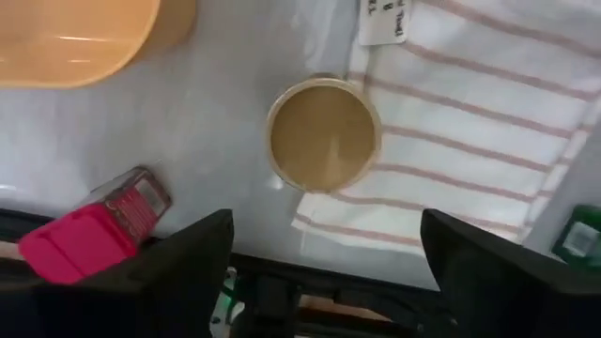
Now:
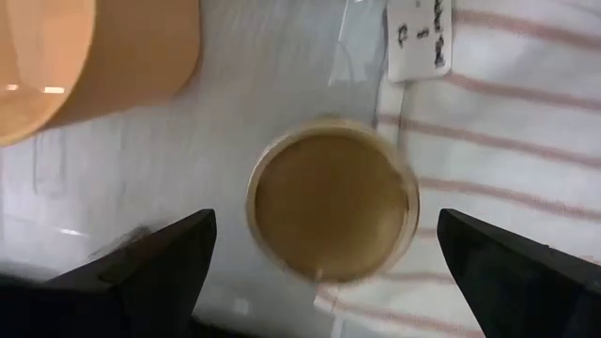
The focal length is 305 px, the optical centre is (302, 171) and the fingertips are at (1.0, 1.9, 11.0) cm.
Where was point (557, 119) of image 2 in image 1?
[481, 83]
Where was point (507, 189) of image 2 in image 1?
[443, 136]
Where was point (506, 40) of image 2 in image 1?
[450, 19]
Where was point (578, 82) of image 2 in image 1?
[498, 56]
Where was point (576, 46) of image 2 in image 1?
[498, 28]
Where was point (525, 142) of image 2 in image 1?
[457, 100]
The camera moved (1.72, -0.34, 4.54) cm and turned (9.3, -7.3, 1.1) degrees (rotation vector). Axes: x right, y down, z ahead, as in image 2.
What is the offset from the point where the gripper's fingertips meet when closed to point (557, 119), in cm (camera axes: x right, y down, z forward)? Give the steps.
Same point in image 1: (481, 83)
Lens distortion: small
With the camera's turn undone = (481, 83) rotated by (-9.3, 7.3, -1.1) degrees = (529, 126)
Shift in x = 529 - 557 = -28 px
Pixels from centre = 529 - 302 = 227 px
Depth = (focal length * move right - pixels from centre * move ahead) / shift = (305 * 1.72 - 227 * 4.54) / (-28) = (524.6 - 1030.58) / (-28) = -505.98 / (-28) = 18.1 cm
Right of the camera ≈ 15.4 cm
Down from the camera ≈ -3.1 cm
From the fingertips = (right, down, depth) - fingertips = (15.4, -3.1, 18.1) - (1.0, 1.9, 11.0) = (14.4, -5.0, 7.1) cm
Would the fingertips close on that exact spot? no
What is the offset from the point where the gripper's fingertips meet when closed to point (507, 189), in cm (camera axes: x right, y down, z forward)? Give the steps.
Same point in image 1: (443, 136)
Lens distortion: small, but the point shifts too little to triangulate reliably
Depth by eye ≈ 19.2 cm
Right of the camera ≈ 13.1 cm
Down from the camera ≈ 1.1 cm
From the fingertips = (right, down, depth) - fingertips = (13.1, 1.1, 19.2) - (1.0, 1.9, 11.0) = (12.1, -0.8, 8.2) cm
Would the fingertips close on that exact spot? no
